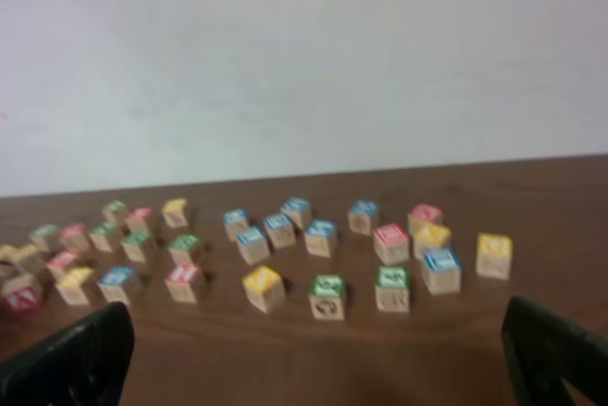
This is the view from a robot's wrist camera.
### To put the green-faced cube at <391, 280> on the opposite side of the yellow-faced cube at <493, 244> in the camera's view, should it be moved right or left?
Right

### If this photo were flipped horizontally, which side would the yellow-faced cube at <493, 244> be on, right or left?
Left

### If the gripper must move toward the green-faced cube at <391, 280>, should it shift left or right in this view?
Right

